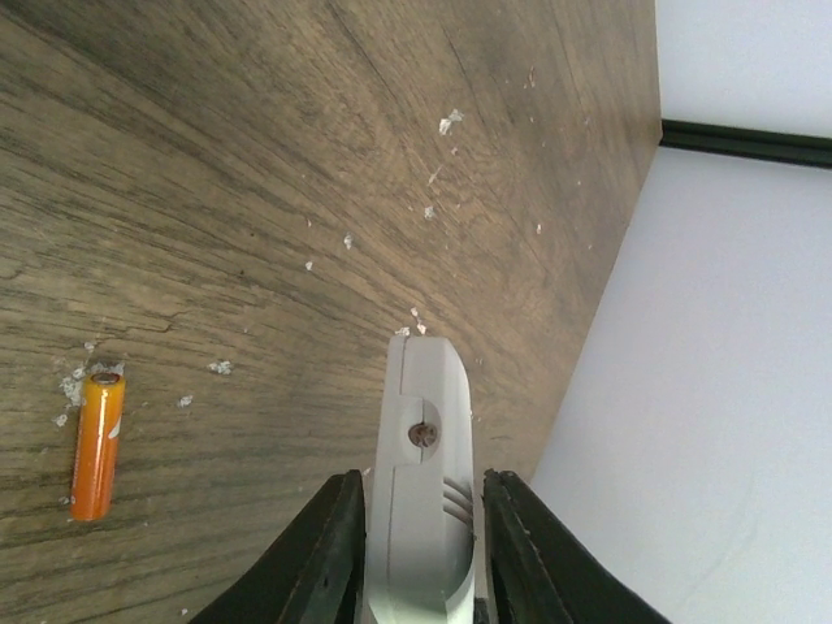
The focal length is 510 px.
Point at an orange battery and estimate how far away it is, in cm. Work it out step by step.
Position in the image: (99, 423)
Endpoints: (87, 521), (106, 372)
Apparent size = √((106 - 87)² + (521 - 372)²) = 150 px
Physical size ≈ 4.5 cm
Distance = focal length · physical size / apparent size = 510 · 4.5 / 150 = 15.3 cm
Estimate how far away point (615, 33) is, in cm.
42.9
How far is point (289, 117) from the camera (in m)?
0.175
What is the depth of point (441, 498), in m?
0.079
